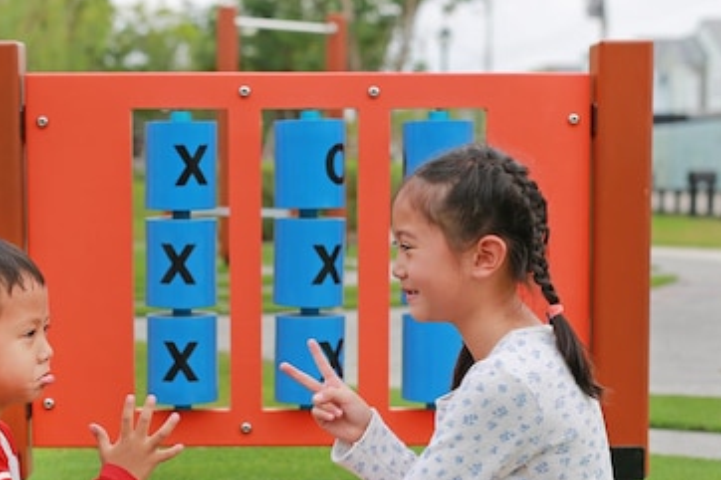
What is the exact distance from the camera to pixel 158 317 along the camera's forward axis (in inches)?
173

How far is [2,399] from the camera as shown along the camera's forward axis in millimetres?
2945

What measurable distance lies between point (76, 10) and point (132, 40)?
25.9 ft

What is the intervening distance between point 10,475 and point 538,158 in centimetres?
207

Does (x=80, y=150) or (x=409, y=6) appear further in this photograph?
(x=409, y=6)

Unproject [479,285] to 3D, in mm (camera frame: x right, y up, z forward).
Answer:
(248, -96, 3081)

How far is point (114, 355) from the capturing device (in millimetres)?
4380

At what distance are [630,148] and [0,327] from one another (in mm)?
2156

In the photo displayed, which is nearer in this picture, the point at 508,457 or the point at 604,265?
the point at 508,457

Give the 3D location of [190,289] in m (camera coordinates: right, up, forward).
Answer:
(-0.51, -0.15, 4.38)

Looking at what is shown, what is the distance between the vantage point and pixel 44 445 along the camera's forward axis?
4381 mm

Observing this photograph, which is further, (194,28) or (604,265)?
(194,28)

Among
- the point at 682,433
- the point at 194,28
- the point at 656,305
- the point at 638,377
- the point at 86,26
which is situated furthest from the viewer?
the point at 194,28

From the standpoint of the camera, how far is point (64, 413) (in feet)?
14.3

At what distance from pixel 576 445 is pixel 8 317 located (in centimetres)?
118

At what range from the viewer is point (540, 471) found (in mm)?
3006

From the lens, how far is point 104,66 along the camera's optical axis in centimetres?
5072

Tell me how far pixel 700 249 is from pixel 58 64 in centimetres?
1951

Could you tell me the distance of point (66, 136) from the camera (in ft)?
14.4

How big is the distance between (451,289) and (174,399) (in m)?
1.54

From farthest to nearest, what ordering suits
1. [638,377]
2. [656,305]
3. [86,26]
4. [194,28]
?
1. [194,28]
2. [86,26]
3. [656,305]
4. [638,377]

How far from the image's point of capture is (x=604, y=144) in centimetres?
437

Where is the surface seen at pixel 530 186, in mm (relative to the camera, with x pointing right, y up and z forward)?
(353, 111, 3070)
